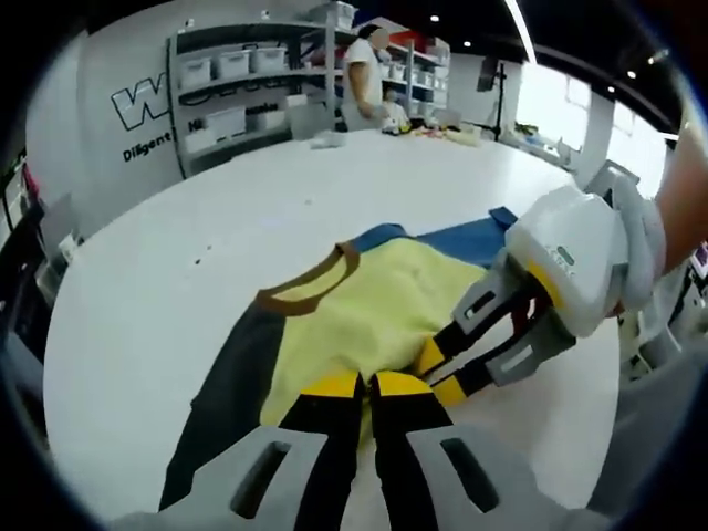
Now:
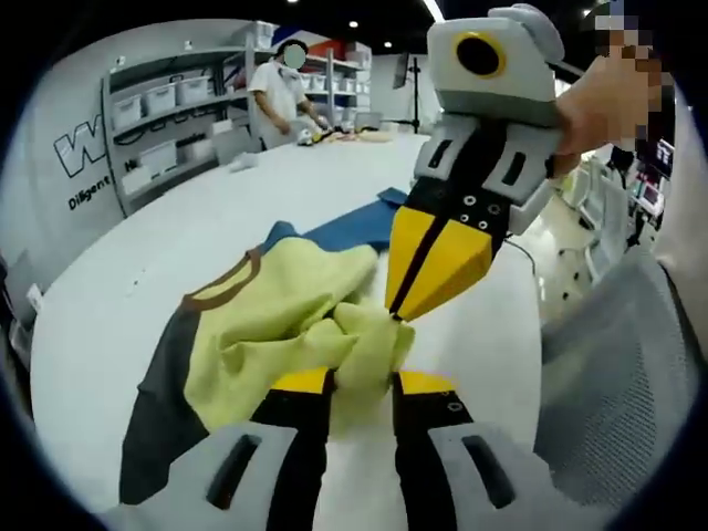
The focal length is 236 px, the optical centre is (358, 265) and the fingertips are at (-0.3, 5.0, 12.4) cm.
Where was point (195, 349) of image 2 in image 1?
[278, 364]
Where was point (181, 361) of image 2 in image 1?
[261, 378]
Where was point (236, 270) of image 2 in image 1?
[326, 267]
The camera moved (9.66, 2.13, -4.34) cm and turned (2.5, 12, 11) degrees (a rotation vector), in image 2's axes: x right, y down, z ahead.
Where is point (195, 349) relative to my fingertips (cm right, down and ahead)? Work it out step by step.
Same point in image 1: (278, 364)
Lens distortion: too large to triangulate
Depth ≈ 19.9 cm
Right of the camera ≈ -17.8 cm
Down from the camera ≈ 9.1 cm
Offset = (right, down, depth) − fingertips = (-17.8, 9.1, 19.9) − (-0.3, 5.0, 12.4) = (-17.5, 4.1, 7.5) cm
Would closing now pinch that exact spot? no
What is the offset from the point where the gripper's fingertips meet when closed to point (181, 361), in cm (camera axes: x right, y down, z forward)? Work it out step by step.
Same point in image 1: (261, 378)
Lens distortion: too large to triangulate
Depth ≈ 18.6 cm
Right of the camera ≈ -19.2 cm
Down from the camera ≈ 10.4 cm
Offset = (right, down, depth) − fingertips = (-19.2, 10.4, 18.6) − (-0.3, 5.0, 12.4) = (-18.9, 5.4, 6.2) cm
Would closing now pinch that exact spot? no
